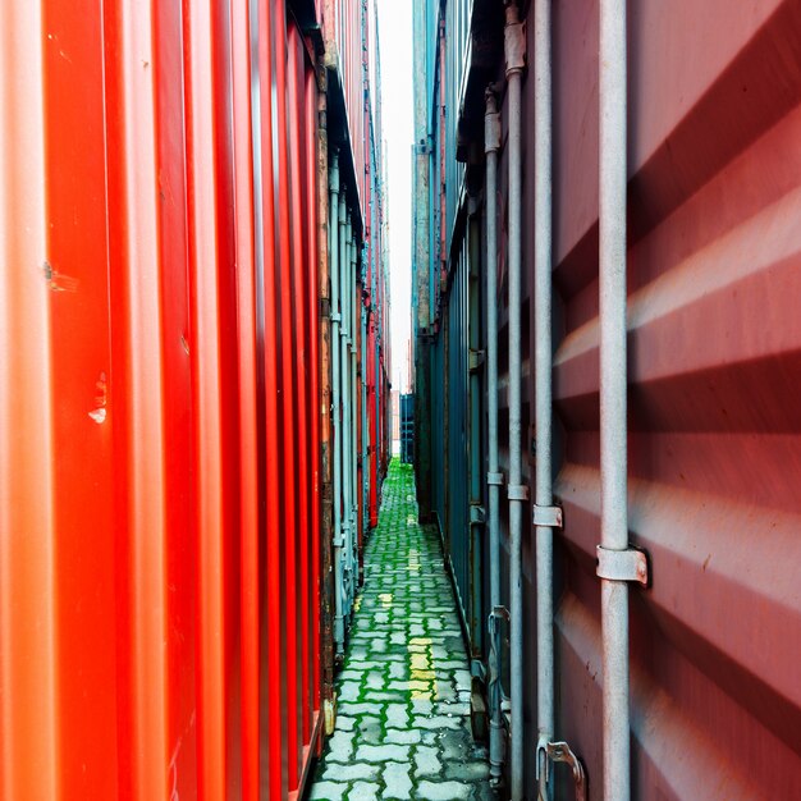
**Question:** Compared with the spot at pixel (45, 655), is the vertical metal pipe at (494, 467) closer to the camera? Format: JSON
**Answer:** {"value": false}

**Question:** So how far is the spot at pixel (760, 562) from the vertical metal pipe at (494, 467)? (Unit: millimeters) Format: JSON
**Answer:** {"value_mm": 1367}

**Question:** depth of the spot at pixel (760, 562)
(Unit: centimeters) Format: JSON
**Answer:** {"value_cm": 143.7}

